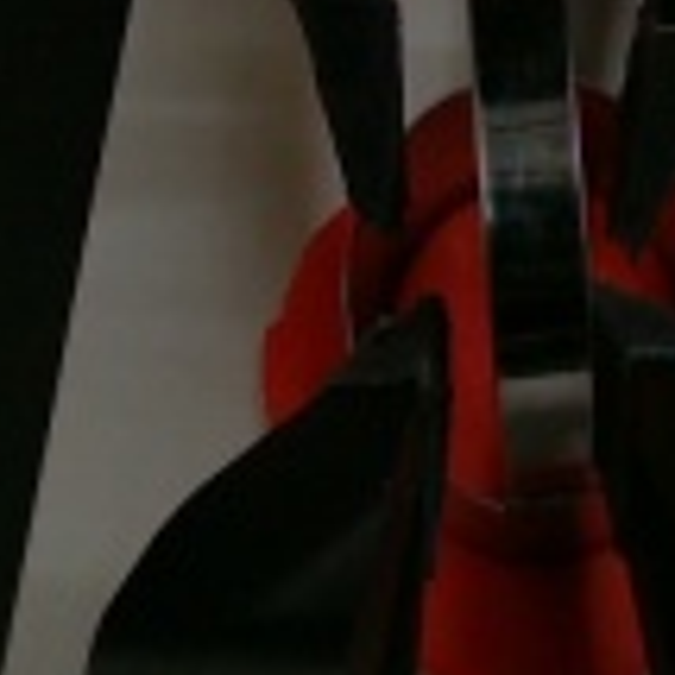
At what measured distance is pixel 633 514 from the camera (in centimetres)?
12.1

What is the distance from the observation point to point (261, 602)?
0.262 feet

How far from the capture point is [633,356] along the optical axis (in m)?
0.12

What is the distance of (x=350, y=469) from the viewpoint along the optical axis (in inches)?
3.85

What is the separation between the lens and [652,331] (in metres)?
0.12

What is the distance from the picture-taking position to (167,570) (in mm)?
85

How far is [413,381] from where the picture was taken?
0.12 metres

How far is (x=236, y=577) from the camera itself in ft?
0.27
